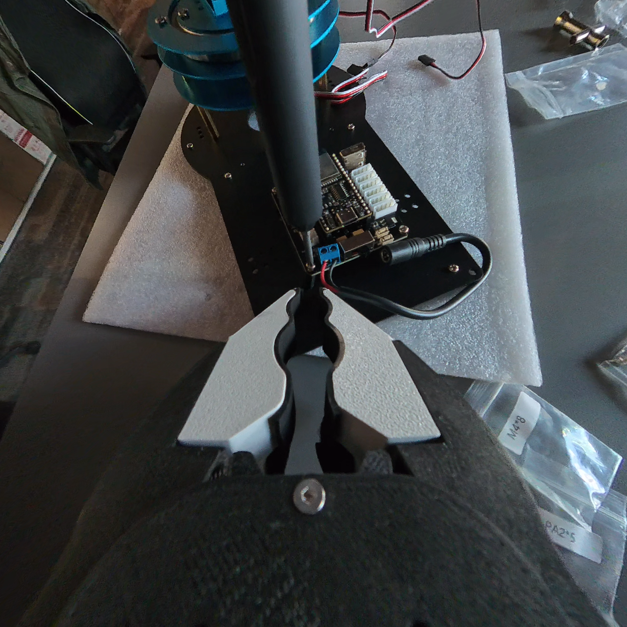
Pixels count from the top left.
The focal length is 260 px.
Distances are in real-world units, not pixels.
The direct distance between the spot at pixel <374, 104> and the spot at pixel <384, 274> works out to 17 cm.
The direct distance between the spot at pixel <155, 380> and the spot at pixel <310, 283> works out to 11 cm.
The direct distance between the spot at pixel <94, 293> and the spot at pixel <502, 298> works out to 27 cm.
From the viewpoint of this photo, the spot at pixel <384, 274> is 15 cm away.
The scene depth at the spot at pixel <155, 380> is 16 cm.
